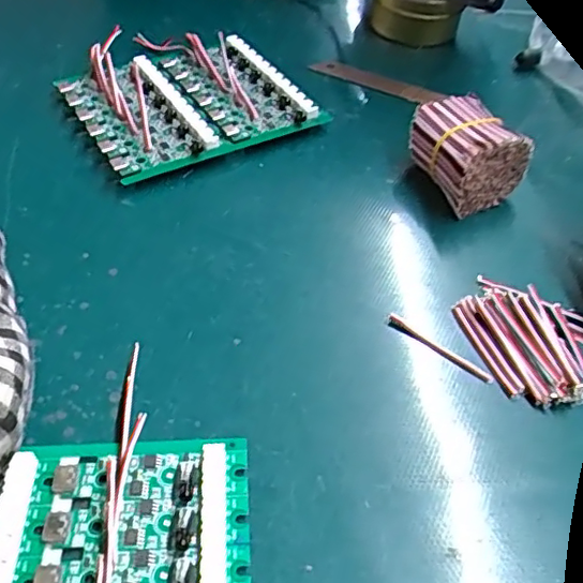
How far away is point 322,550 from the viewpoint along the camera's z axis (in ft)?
0.640

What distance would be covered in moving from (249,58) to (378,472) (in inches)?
10.32

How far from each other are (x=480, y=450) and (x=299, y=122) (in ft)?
0.650

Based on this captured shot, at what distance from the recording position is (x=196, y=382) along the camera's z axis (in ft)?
0.772

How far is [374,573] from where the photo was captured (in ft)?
0.625

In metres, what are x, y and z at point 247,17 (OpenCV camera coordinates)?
(-0.034, -0.211, 0.468)

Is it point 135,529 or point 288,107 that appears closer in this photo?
point 135,529

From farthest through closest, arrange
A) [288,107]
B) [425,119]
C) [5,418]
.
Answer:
1. [288,107]
2. [425,119]
3. [5,418]

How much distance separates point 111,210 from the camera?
11.77 inches

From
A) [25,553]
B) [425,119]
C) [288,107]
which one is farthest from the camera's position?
[288,107]

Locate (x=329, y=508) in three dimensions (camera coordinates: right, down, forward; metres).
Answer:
(0.013, 0.073, 0.204)

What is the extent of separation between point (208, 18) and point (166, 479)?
40.2 cm

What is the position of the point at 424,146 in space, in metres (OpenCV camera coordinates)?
(0.067, -0.073, 0.305)

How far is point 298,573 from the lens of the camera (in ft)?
0.624

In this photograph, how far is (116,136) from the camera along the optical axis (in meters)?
0.318

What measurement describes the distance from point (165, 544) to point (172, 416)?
47 millimetres

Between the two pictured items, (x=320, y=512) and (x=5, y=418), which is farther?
(x=320, y=512)

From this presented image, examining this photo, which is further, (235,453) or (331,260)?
(331,260)

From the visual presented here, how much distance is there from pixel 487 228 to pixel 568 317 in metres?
0.062

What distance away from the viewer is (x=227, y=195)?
31.3 cm

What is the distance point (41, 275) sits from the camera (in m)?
0.267

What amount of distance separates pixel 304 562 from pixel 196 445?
0.053 meters

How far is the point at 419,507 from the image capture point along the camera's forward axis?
0.677 feet
